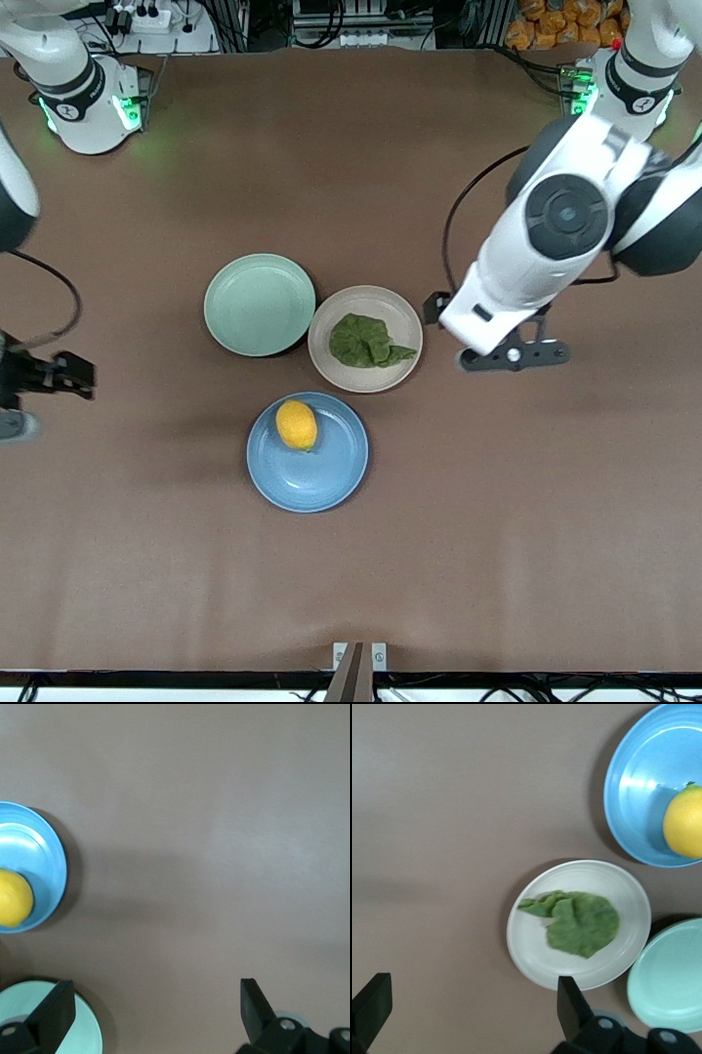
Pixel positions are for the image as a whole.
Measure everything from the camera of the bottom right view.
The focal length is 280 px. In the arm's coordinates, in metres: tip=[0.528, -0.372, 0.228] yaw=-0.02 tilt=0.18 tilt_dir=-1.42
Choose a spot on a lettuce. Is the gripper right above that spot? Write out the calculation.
Lettuce: pixel (578, 922)
Spot straight below the gripper: (479, 882)
Gap right in the picture: about 0.137 m
Gap up in the picture: about -0.057 m
Picture right, in the arm's axes = (cos(yaw), sin(yaw)) = (cos(-0.02), sin(-0.02)) = (1.000, -0.020)
Picture up, in the arm's axes = (-sin(yaw), cos(yaw)) = (0.020, 1.000)
Move = gap right * picture right + gap up * picture up = 0.137 * (1.000, -0.020) + (-0.057) * (0.020, 1.000) = (0.136, -0.060) m
Target = tip + move = (0.528, -0.372) + (0.136, -0.060) = (0.664, -0.432) m
Length of the move = sqrt(0.136^2 + (-0.060)^2) = 0.149 m
Lined up (within 0.02 m)? 0.149 >= 0.02, so no
